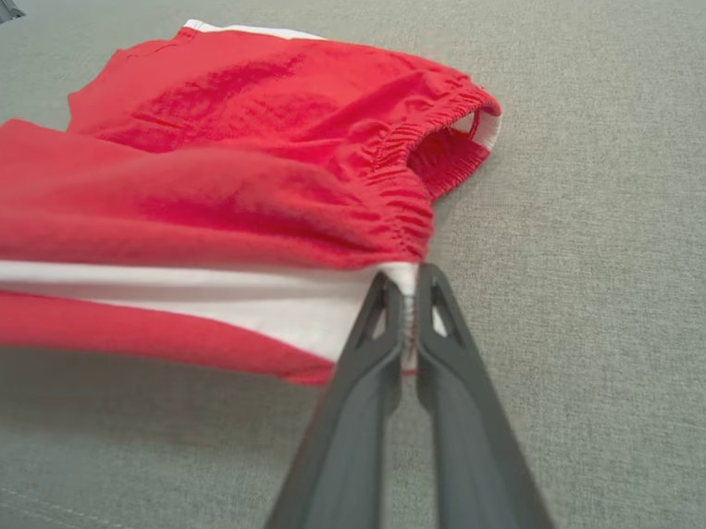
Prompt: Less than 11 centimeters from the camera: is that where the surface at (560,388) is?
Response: No.

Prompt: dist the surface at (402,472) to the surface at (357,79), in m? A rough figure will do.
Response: About 0.20 meters apart.

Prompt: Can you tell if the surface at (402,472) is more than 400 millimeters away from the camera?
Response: No.

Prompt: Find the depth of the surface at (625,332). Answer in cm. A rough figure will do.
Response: 19 centimeters.

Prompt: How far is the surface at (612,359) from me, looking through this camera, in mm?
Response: About 181 millimeters.

